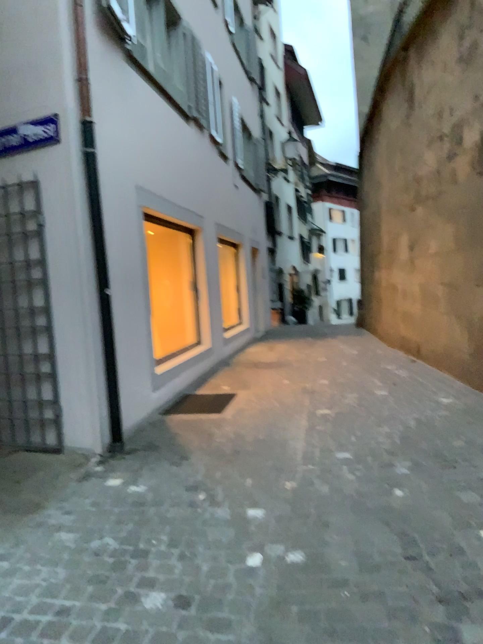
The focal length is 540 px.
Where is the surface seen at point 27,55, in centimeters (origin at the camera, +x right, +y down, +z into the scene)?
(-166, -202, 418)

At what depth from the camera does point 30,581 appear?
239 cm

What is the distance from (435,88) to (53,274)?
3.29 meters

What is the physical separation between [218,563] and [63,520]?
3.44 ft

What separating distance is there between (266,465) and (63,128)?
2.90 metres

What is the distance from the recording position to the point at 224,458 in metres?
3.99

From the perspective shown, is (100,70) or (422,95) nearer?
(422,95)

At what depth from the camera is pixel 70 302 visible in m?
4.12

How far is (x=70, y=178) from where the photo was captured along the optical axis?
4016 millimetres

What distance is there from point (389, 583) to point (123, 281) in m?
2.91

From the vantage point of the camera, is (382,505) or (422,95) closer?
(422,95)

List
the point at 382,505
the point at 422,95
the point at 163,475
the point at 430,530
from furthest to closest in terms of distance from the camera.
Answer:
the point at 163,475 > the point at 382,505 > the point at 430,530 > the point at 422,95

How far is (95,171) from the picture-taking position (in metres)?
4.02

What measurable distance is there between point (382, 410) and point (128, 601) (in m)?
3.30

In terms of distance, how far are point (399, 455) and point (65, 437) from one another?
8.35ft

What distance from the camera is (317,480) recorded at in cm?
345

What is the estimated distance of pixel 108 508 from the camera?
10.4 feet

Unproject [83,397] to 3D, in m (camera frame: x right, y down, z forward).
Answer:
(-1.22, 0.64, 4.14)

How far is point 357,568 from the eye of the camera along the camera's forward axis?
7.82 ft

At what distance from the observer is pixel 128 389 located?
4.38 m

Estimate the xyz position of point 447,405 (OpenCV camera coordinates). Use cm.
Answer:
(190, 83, 492)

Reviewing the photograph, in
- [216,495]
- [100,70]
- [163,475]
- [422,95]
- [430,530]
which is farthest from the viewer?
[100,70]

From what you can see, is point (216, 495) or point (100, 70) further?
point (100, 70)
